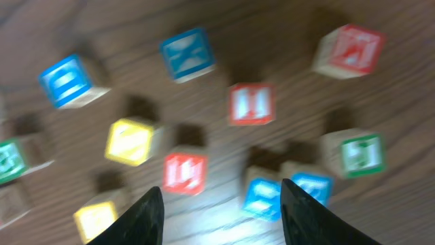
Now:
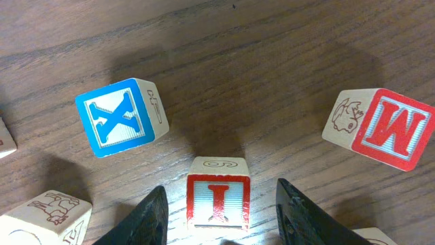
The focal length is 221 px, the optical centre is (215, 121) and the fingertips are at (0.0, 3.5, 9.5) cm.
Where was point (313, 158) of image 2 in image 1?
[308, 84]
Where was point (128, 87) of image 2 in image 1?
[195, 33]
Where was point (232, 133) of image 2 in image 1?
[258, 68]
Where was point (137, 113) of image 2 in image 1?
[200, 50]
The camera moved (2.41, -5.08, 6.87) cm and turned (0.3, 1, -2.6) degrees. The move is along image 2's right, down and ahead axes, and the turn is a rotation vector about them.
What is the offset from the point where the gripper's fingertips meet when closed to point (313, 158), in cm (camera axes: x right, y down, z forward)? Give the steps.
Same point in image 1: (308, 84)
Lens distortion: small
Corrected for the turn = (308, 84) rotated by (-0.3, -1, 2.6) degrees = (305, 90)
Parallax in y = 90 - 158 = -68 px
Pixels from centre = 90 - 121 = -31 px
Depth = (focal length × move down - pixels from centre × move ahead) / parallax = (221 × (-5.08) - (-31) × 6.87) / (-68) = (-1122.68 - (-212.97)) / (-68) = -909.71 / (-68) = 13.4 cm
Right of the camera = (x - centre x) × depth / focal length = (313 - 215) × 13.4 / 221 = 5.9 cm
Down from the camera = (y - centre y) × depth / focal length = (158 - 121) × 13.4 / 221 = 2.2 cm
Offset = (right, down, depth) - fingertips = (5.9, 2.2, 13.4) - (0.0, 3.5, 9.5) = (5.9, -1.3, 3.9) cm
If I closed now, would that point be between the fingertips? no
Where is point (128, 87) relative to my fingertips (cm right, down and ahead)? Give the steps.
Same point in image 1: (195, 33)
Lens distortion: small
Corrected for the turn = (195, 33) rotated by (-0.3, -1, 2.6) degrees = (195, 33)
Parallax in x = 195 - 128 = 67 px
Pixels from centre = 195 - 215 = -20 px
Depth = (focal length × move right - pixels from centre × move ahead) / parallax = (221 × 2.41 - (-20) × 6.87) / 67 = (532.61 - (-137.4)) / 67 = 670.01 / 67 = 10.0 cm
Right of the camera = (x - centre x) × depth / focal length = (128 - 215) × 10.0 / 221 = -3.9 cm
Down from the camera = (y - centre y) × depth / focal length = (87 - 121) × 10.0 / 221 = -1.5 cm
Offset = (right, down, depth) - fingertips = (-3.9, -1.5, 10.0) - (0.0, 3.5, 9.5) = (-3.9, -5.0, 0.5) cm
If I closed now, would that point be between the fingertips? no
